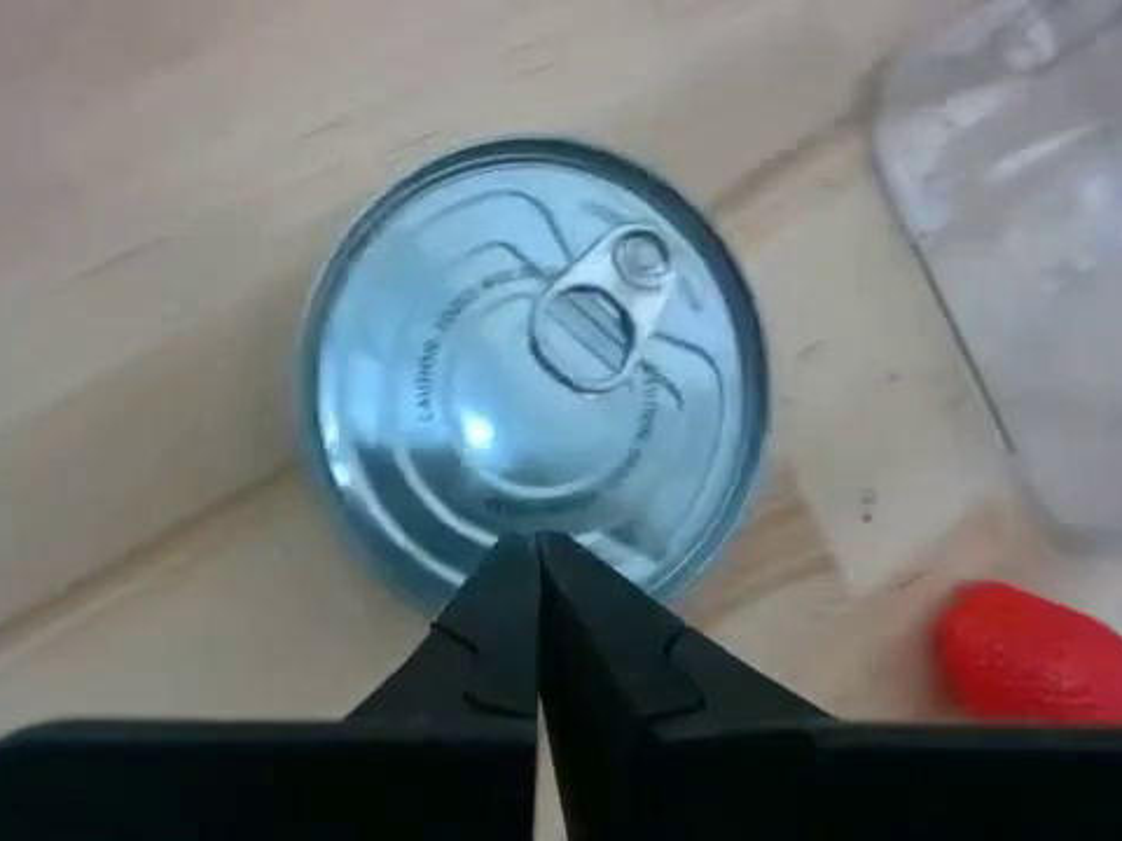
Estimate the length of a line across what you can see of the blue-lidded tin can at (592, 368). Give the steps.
Actual span ≈ 8.2 cm
Endpoints: (305, 377), (765, 363)
Span in pixels = √((765 − 305)² + (377 − 363)²) = 460 px
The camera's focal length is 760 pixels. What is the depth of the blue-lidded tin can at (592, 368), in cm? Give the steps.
Depth = focal length × actual span / span in pixels = 760 × 8.2 / 460 = 13.5 cm
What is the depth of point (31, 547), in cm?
13.7
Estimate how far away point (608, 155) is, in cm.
13.6
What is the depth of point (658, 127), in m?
0.17
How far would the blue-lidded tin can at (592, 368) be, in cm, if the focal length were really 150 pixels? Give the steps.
Depth = focal length × actual span / span in pixels = 150 × 8.2 / 460 = 2.7 cm
